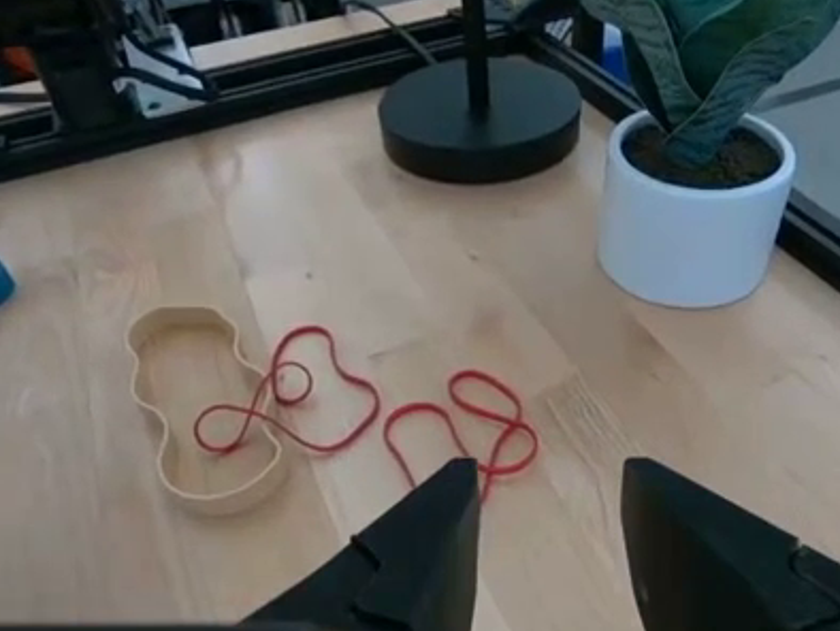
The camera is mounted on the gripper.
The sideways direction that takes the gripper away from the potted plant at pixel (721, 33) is left.
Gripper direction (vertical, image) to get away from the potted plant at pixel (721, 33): down.
